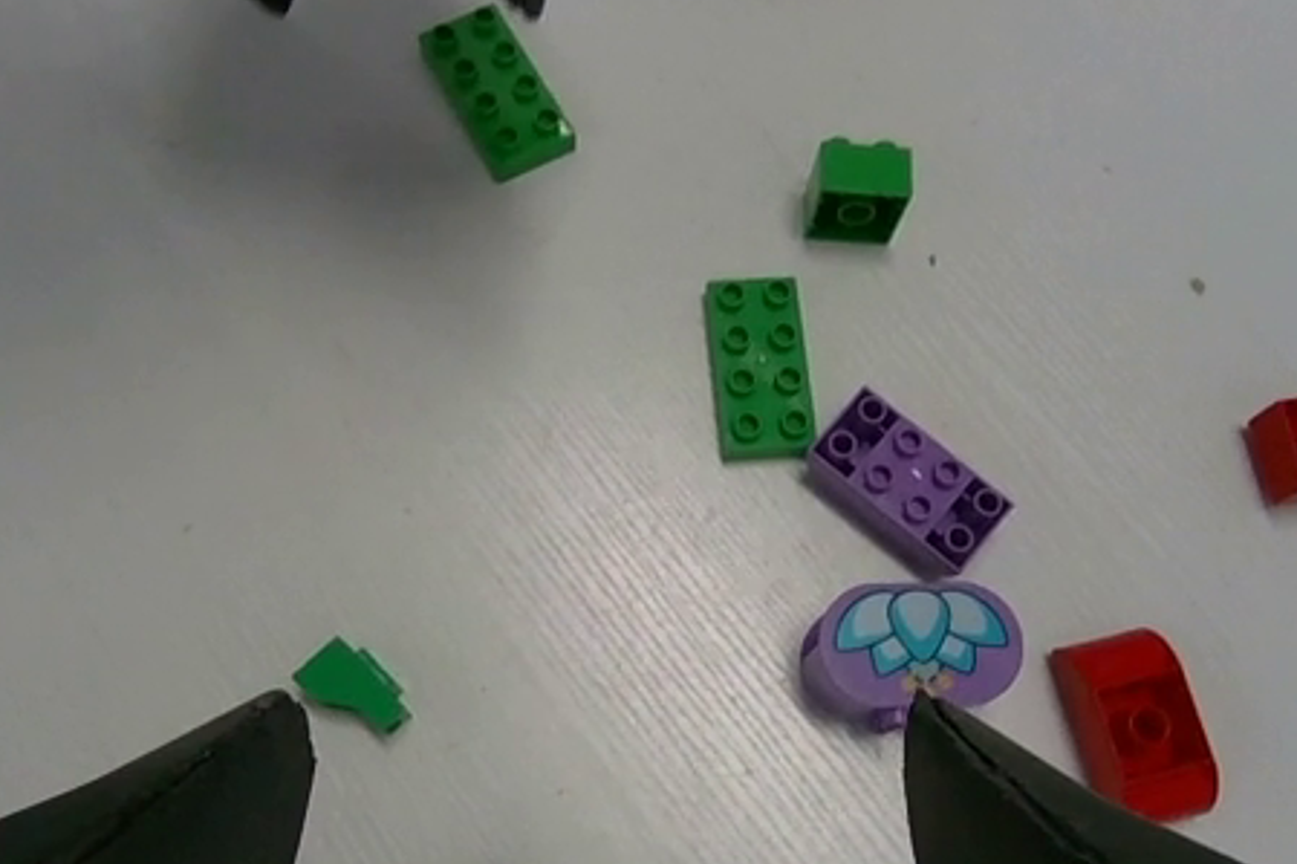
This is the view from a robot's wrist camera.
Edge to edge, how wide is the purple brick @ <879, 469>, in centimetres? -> 3.5 cm
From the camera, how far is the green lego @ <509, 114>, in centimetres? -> 40.5 cm
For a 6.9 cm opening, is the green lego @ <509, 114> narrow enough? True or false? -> true
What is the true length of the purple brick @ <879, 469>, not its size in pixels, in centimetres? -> 6.2 cm
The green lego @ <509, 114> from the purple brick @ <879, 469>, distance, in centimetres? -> 18.5 cm
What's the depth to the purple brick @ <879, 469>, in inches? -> 14.5 in
